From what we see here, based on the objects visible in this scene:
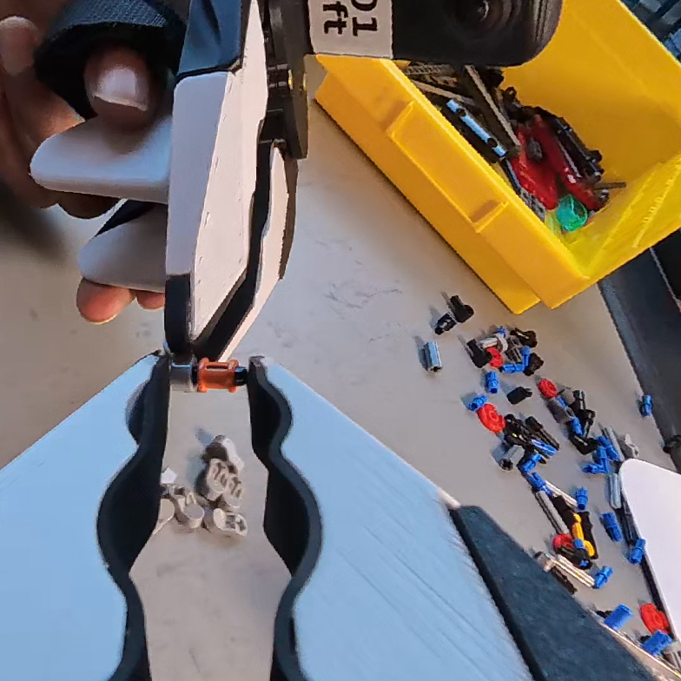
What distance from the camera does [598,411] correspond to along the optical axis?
46.1 cm

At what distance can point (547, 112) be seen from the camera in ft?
2.16

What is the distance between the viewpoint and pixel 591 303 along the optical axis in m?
0.55

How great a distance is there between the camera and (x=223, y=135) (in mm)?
164

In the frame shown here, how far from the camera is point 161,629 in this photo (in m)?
0.20

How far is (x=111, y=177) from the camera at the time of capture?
0.559 ft

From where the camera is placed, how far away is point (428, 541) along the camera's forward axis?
0.298ft

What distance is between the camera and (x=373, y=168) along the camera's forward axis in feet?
1.53

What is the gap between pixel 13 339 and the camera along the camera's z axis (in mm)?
230
